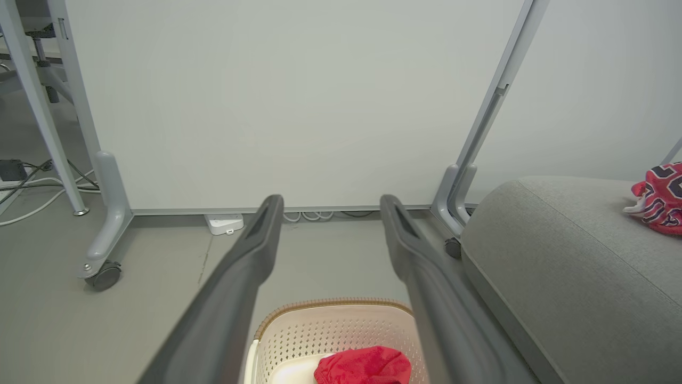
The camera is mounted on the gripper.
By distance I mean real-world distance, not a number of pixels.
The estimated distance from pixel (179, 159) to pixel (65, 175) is 359mm.
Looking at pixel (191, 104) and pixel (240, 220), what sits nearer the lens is pixel (191, 104).
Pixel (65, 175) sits 668mm from the camera.
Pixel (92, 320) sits 486mm from the camera.
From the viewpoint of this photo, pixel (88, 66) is 480mm away.
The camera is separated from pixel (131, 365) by 439mm.
